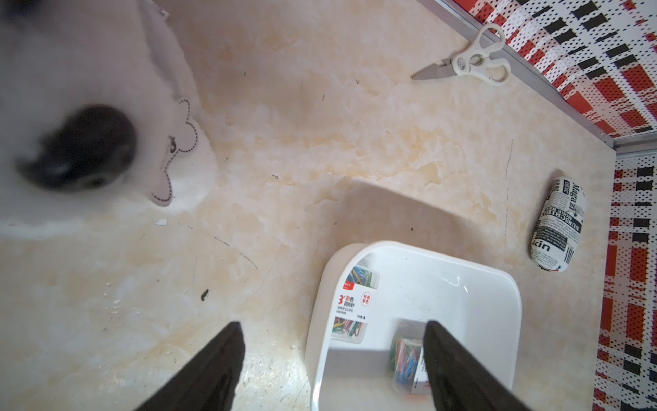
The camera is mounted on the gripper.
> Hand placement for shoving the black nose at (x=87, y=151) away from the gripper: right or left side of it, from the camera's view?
right
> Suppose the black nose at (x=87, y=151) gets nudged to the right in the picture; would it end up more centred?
yes
